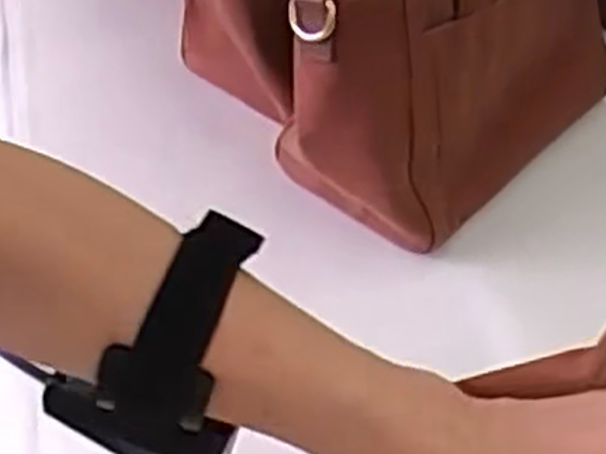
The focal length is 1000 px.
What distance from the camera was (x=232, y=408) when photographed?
0.327 metres

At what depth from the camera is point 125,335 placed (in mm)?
316

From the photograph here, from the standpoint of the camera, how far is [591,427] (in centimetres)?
33.1

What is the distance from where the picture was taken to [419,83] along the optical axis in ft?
1.825

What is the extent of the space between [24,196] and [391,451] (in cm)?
13.7

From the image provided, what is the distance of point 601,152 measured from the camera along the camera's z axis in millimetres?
699

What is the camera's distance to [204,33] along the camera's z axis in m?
0.669

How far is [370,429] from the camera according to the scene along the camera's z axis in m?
0.321

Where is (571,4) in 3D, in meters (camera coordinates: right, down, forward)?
(0.179, -0.150, 0.678)

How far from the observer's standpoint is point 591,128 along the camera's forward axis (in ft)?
2.335

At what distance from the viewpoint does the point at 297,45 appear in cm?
53.0

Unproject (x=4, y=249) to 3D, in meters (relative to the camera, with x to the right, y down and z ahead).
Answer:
(-0.090, 0.007, 0.298)

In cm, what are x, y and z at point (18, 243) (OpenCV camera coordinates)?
(-8.6, 0.5, 29.9)
